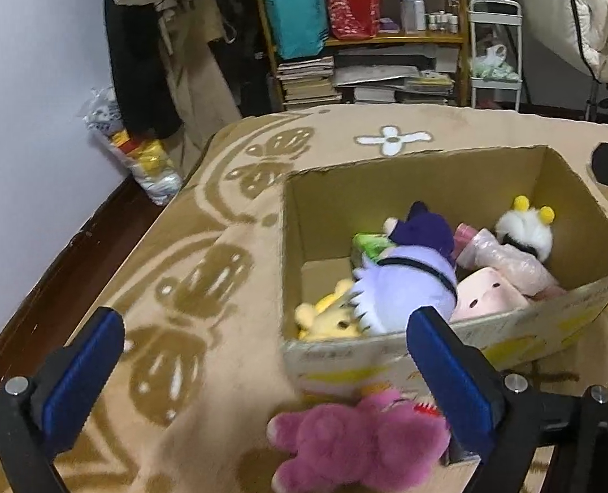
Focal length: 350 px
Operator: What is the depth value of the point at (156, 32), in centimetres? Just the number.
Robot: 83.1
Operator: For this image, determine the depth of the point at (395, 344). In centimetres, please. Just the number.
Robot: 16.7
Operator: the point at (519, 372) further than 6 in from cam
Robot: Yes.
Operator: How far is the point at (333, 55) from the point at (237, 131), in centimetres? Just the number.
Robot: 66.9
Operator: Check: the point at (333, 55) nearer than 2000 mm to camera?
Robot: Yes.
